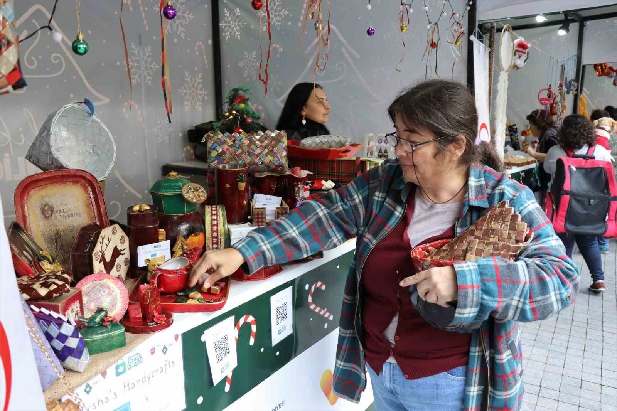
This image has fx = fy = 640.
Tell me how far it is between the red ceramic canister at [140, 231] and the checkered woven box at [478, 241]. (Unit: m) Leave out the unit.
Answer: 0.83
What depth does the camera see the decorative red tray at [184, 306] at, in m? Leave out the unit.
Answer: 1.53
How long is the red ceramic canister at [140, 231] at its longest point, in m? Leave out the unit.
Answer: 0.19
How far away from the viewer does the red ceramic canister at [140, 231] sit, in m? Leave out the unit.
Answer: 1.62
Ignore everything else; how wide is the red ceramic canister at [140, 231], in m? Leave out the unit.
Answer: 0.08
